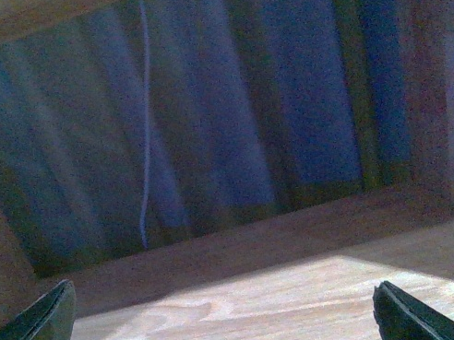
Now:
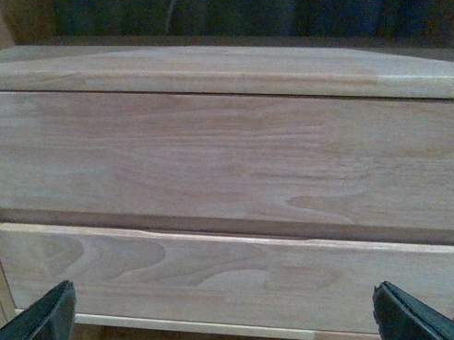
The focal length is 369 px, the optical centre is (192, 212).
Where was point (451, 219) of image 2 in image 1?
out of view
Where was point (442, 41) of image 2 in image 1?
[445, 204]
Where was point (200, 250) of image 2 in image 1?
out of view
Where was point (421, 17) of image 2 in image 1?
[408, 167]
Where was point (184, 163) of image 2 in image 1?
out of view
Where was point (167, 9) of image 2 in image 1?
[150, 223]
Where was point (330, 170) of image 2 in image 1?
out of view
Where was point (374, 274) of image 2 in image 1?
out of view
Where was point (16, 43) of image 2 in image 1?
out of view
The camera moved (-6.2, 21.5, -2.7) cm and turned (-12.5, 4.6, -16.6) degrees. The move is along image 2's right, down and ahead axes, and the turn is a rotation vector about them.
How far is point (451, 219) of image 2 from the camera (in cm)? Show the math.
Match in image 1: out of view, so can't triangulate
Estimated depth ≈ 37.0 cm
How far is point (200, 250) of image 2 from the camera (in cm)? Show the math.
Match in image 1: out of view, so can't triangulate
Estimated depth ≈ 42.2 cm
